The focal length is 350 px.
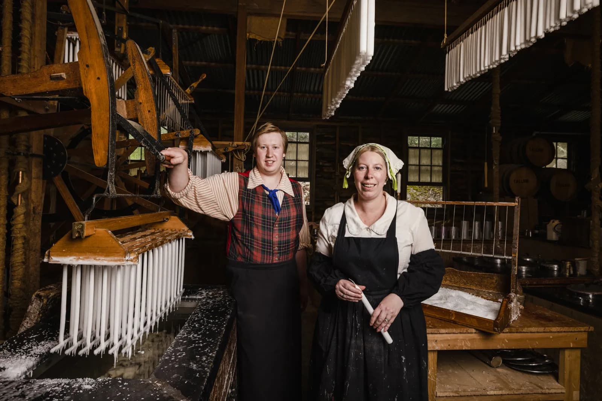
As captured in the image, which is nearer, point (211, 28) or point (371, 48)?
point (371, 48)

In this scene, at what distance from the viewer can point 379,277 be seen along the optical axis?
193 cm

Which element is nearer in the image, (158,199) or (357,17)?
(357,17)

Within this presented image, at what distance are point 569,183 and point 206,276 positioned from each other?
8.55 meters

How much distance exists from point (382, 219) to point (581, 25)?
6392 mm

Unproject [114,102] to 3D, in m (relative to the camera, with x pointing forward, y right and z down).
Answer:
(1.13, -0.60, -0.32)

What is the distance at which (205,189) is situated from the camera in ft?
7.14

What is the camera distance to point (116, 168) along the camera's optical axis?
3604 mm

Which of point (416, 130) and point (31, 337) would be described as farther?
point (416, 130)

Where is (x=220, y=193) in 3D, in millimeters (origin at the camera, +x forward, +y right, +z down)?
(2264, -524, -44)

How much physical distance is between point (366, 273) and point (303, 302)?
0.76m

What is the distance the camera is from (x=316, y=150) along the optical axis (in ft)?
33.1

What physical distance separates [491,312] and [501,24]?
6.70ft

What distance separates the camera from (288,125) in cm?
1000

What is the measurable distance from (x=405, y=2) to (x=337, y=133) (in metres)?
4.47

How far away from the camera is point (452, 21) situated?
5.88m

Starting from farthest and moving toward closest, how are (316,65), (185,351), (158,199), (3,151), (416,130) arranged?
(416,130) → (316,65) → (158,199) → (3,151) → (185,351)

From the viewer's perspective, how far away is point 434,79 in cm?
838

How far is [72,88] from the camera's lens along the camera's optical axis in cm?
117

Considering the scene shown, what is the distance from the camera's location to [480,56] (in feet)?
8.90

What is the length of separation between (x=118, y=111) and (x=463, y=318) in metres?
2.38

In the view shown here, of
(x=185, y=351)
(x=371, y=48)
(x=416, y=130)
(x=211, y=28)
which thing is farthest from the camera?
(x=416, y=130)

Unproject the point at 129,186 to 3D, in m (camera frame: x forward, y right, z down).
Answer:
(5.68, -2.80, -0.23)
